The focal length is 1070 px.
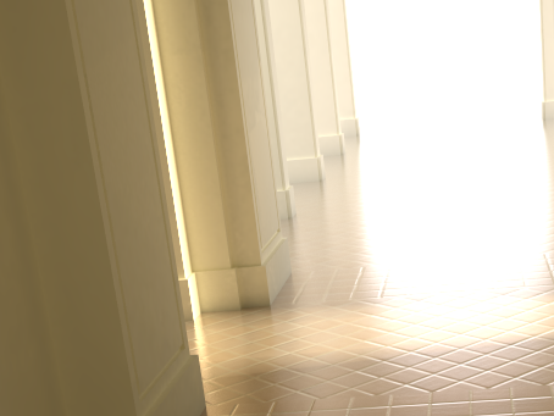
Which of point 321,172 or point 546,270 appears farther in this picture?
point 321,172

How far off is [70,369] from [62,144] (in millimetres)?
1387

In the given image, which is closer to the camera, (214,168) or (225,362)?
(225,362)

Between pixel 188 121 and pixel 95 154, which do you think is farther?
pixel 188 121

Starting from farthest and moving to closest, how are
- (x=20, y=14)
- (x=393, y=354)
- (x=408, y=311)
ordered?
(x=408, y=311) > (x=393, y=354) > (x=20, y=14)

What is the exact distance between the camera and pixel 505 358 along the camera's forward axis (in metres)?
8.51

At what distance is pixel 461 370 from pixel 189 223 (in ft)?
12.4

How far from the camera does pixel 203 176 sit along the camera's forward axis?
11.0 m

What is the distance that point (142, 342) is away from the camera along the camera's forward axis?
7.02 metres

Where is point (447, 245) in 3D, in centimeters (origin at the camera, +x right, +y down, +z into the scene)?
(209, 46, 1311)

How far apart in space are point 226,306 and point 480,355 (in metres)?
3.32

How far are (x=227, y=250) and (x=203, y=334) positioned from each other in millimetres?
1102

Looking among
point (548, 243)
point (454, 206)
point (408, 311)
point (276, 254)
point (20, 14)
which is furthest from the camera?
point (454, 206)

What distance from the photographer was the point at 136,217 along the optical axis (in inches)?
283

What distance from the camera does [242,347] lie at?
9725mm

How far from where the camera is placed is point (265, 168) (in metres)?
11.8

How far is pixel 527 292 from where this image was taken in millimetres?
10482

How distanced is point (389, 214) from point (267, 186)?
426 centimetres

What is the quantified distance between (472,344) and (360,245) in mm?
4809

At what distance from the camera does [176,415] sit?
7.42m

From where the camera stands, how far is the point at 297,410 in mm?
7865

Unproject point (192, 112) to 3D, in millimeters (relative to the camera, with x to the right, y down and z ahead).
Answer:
(-817, -908, 10870)

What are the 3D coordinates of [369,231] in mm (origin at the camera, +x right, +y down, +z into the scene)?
(1254, 314, 14623)
